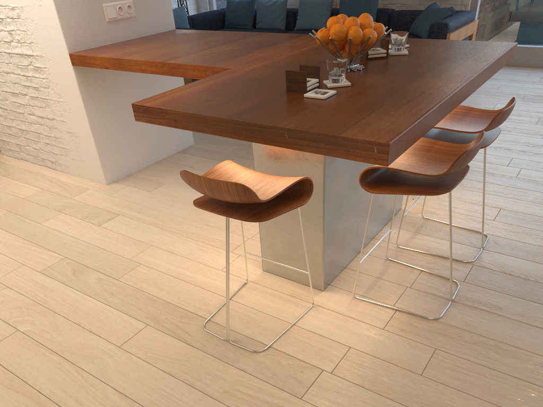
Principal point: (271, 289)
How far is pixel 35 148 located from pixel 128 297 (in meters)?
2.29

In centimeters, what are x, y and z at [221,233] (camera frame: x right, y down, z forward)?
(-31, -35, 285)

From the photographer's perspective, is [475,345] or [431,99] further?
[475,345]

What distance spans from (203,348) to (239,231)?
3.37 ft

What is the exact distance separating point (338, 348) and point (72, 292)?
1.43 m

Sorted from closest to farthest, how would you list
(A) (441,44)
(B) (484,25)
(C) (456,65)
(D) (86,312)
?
1. (C) (456,65)
2. (D) (86,312)
3. (A) (441,44)
4. (B) (484,25)

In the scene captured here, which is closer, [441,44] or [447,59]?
[447,59]

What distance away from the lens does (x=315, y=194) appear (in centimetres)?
203

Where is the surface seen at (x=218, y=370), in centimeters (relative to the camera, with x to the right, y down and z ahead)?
(-22, 34, 193)

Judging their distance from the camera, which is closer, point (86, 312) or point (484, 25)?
point (86, 312)

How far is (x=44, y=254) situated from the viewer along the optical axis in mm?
2775

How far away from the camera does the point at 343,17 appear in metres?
2.07

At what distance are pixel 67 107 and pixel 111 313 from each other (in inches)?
74.3

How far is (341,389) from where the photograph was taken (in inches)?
71.1

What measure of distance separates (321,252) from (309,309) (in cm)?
28

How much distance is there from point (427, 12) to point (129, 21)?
3.79 meters

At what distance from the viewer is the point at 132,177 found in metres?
3.65

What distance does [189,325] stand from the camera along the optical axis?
2.17 meters

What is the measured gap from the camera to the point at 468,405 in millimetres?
1708

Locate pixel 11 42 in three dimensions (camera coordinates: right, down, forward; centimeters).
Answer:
(-185, -176, 329)

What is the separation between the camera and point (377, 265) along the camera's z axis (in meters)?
2.47

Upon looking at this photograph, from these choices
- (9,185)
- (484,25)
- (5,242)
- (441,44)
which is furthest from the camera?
(484,25)

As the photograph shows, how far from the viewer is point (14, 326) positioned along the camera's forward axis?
88.2 inches
